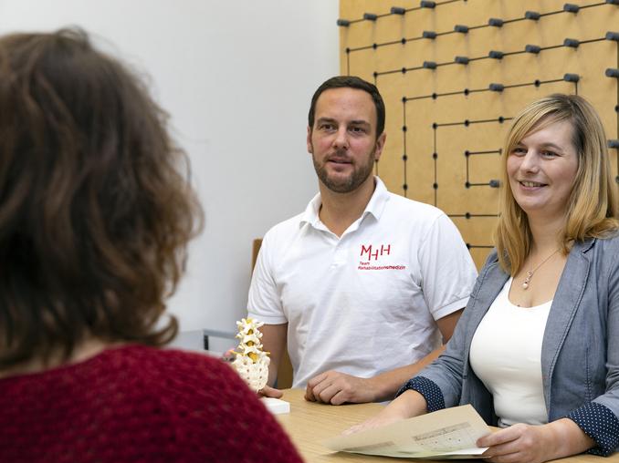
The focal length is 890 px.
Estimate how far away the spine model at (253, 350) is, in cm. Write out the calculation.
Opposite edges: (257, 320), (249, 387)
Actual span ≈ 15.4 cm
Span in the image = √((257 − 249)² + (387 − 320)²) = 67 px
Depth = focal length × actual span ÷ span in the image = 890 × 15.4 ÷ 67 = 204.6 cm
